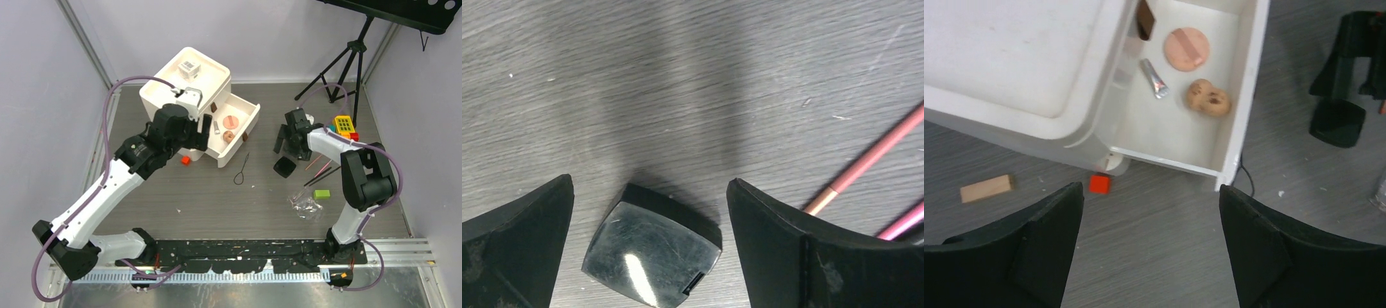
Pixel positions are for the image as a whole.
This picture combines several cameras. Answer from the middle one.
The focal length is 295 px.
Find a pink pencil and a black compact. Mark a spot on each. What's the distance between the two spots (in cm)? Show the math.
Pink pencil: pixel (914, 213), depth ≈ 15.1 cm
Black compact: pixel (652, 253), depth ≈ 16.1 cm
Difference across the image ≈ 13.8 cm
Depth difference = 16.1 - 15.1 = 1.0 cm
Straight-line distance = √(difference across the image² + depth difference²) = √(13.8² + 1.0²) = 13.8 cm
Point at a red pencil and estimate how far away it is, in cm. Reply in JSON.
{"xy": [881, 148], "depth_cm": 14.0}
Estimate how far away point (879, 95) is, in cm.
13.3
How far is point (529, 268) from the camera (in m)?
0.097
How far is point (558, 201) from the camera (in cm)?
12.6
